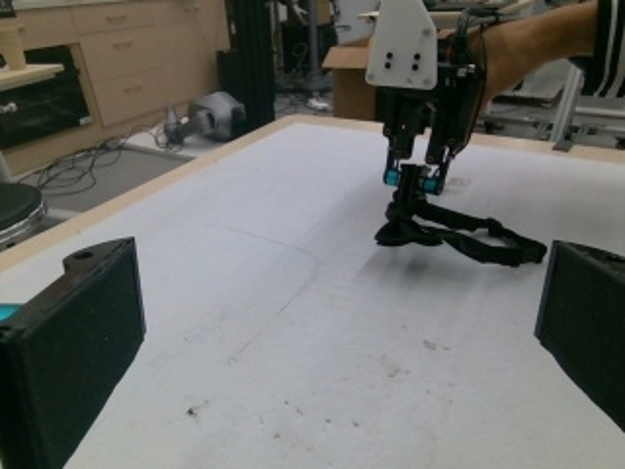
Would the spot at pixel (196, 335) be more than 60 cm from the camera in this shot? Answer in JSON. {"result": false}
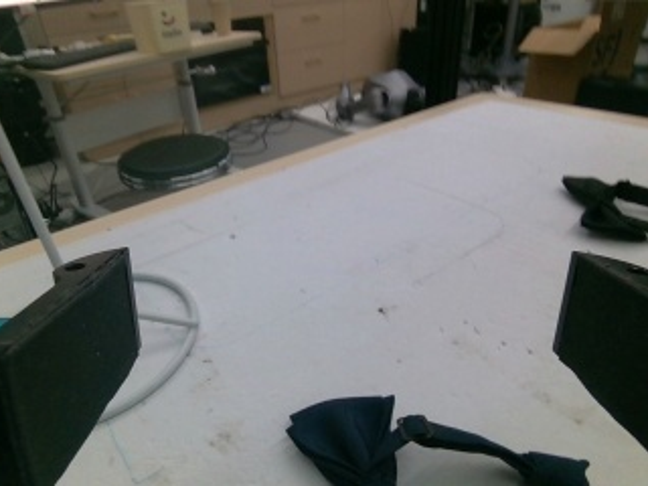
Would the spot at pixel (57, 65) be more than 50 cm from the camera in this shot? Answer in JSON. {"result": true}
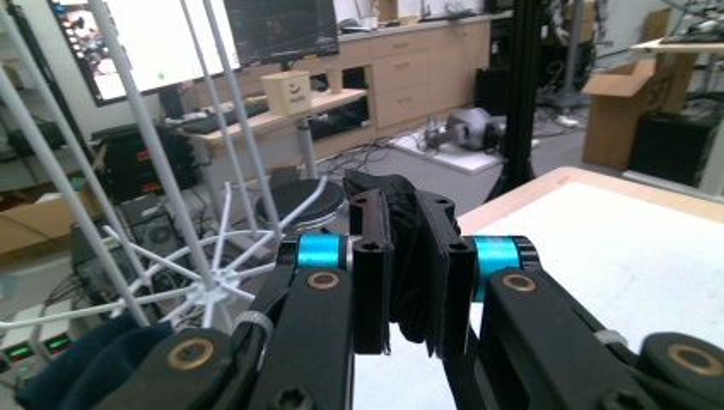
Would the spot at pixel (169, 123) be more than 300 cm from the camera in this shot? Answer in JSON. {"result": false}
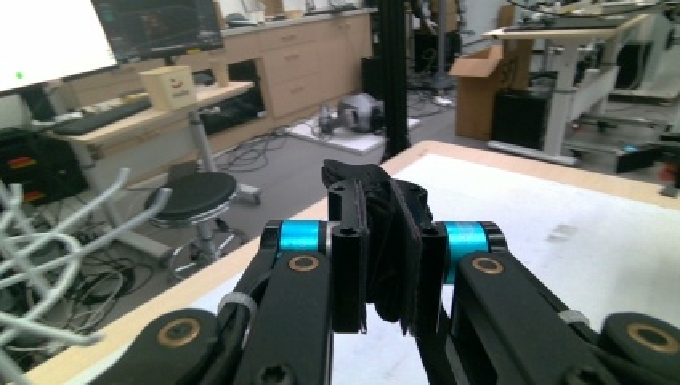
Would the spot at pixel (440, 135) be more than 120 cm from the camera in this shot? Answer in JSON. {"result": true}
